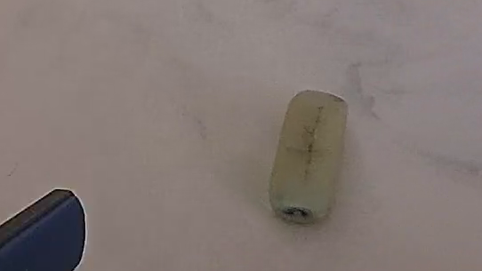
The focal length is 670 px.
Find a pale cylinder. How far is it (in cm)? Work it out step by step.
Pixel: (309, 158)
Opposite edges: (299, 224), (316, 91)
Size in the image = √((316 - 299)² + (224 - 91)²) = 134 px
True size ≈ 5.0 cm
Distance = focal length · true size / size in the image = 670 · 5.0 / 134 = 25.0 cm
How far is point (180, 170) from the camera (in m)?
0.245
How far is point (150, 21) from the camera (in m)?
0.301
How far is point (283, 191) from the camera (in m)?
0.222
